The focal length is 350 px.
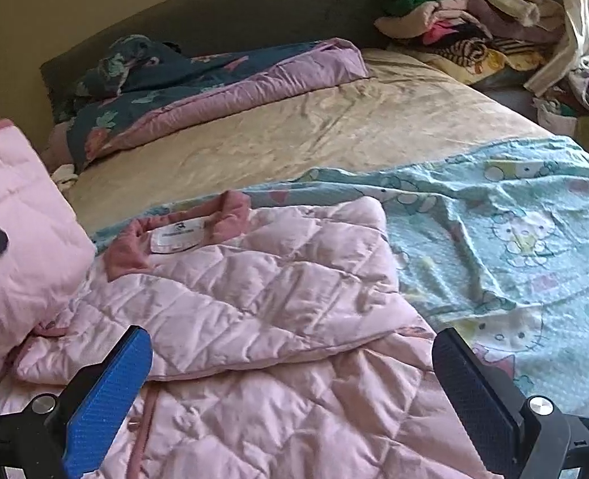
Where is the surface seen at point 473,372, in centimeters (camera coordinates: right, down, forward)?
(5.0, 3.7, 8.3)

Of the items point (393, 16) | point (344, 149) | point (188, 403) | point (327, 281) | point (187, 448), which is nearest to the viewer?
point (187, 448)

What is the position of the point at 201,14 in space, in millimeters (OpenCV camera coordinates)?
(-512, -1239, 1584)

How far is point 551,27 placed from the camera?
3.321 ft

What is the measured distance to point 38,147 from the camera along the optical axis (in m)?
2.064

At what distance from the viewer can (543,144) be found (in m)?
0.496

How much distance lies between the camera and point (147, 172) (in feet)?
2.958

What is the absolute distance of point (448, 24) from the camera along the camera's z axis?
1194mm

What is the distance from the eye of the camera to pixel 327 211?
1.312 ft

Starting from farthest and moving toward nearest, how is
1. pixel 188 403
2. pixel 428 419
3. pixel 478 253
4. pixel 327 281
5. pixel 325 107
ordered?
1. pixel 325 107
2. pixel 478 253
3. pixel 327 281
4. pixel 188 403
5. pixel 428 419

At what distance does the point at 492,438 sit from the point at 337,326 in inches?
8.39

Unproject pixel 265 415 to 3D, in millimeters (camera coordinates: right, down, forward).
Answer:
(-22, 134, 242)

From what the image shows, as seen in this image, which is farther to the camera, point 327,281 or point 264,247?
point 264,247

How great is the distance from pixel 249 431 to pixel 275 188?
40.3cm

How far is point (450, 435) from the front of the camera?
183 millimetres

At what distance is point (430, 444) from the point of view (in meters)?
0.183

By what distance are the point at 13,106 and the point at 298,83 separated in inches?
90.98

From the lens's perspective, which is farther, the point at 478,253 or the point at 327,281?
the point at 478,253

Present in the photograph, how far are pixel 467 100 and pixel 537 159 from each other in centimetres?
35.1

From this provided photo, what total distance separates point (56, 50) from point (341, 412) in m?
2.611

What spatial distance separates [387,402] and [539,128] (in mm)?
653

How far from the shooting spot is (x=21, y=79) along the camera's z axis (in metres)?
1.751

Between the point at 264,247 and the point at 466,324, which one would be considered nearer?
the point at 466,324
